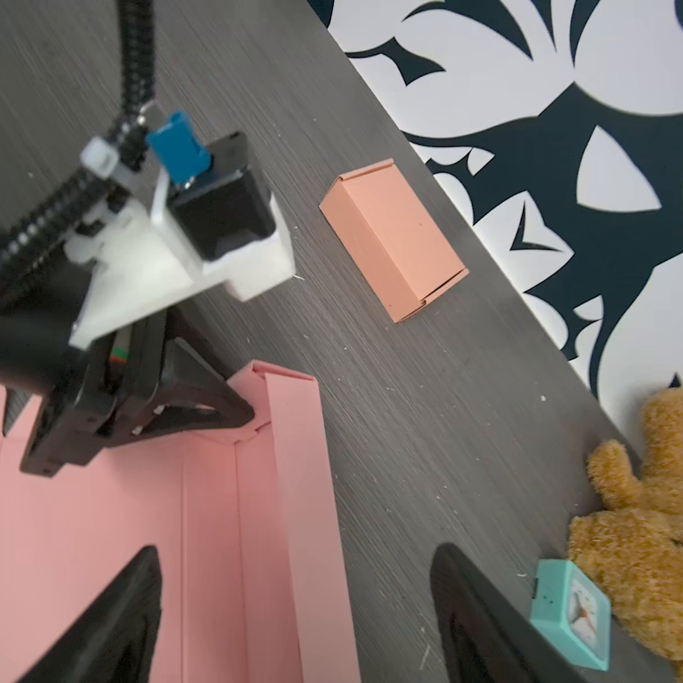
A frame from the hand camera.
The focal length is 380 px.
Q1. How far does the orange box seen at (376, 214) extend at its longest in centimeters?
A1. About 15.3 centimetres

Q2. Estimate, in the real 3D scene, the distance from the paper box seen at (8, 546) to the orange box seen at (376, 214). (Unit: centimeters)
A2. About 38.0 centimetres

Q3. Range to the orange box seen at (376, 214) in centimeters?
A3. About 39.8 centimetres

